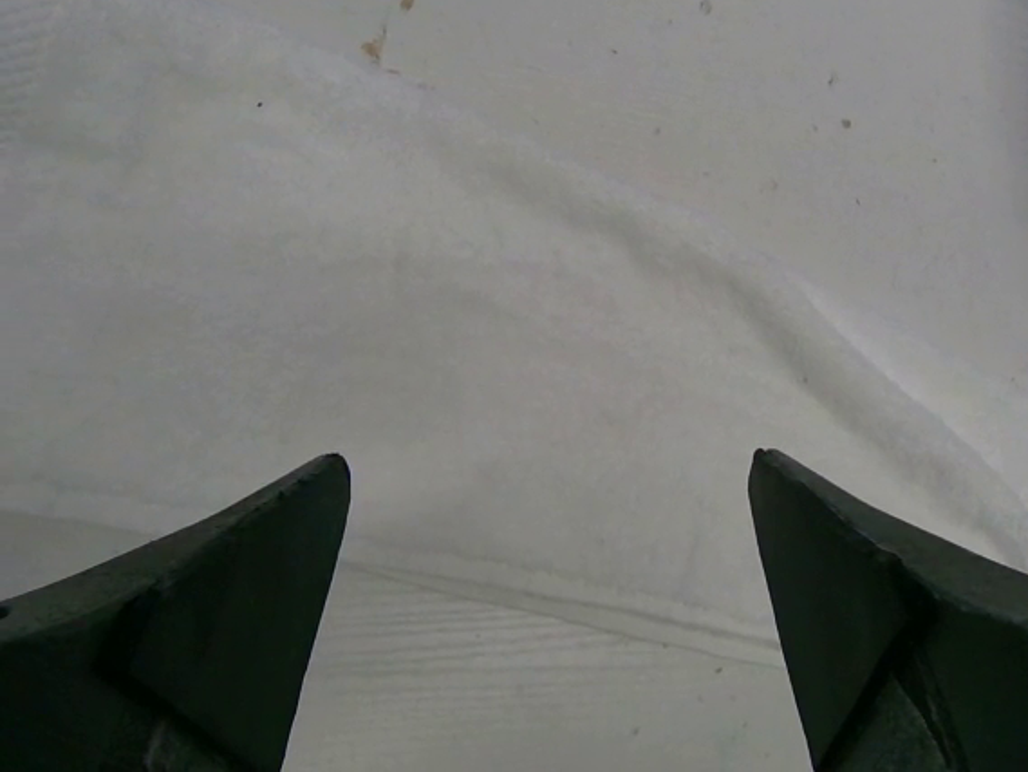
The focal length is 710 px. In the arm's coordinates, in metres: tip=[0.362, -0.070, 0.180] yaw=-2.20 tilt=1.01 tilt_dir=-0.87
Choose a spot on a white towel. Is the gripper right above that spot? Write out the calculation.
White towel: at (275, 261)
Where the gripper would land: (428, 447)
Offset right in the picture ~ -0.064 m
Offset up in the picture ~ 0.076 m
Picture right, in the arm's axes = (cos(yaw), sin(yaw)) = (cos(-2.20), sin(-2.20)) = (-0.589, -0.808)
Picture up, in the arm's axes = (-sin(yaw), cos(yaw)) = (0.808, -0.589)
Move = offset right * picture right + offset up * picture up = -0.064 * (-0.589, -0.808) + 0.076 * (0.808, -0.589) = (0.099, 0.007) m
Target = tip + move = (0.362, -0.070) + (0.099, 0.007) = (0.461, -0.063) m
Length of the move = sqrt(0.099**2 + 0.007**2) = 0.099 m
Lined up (within 0.02 m)? 0.099 >= 0.02, so no
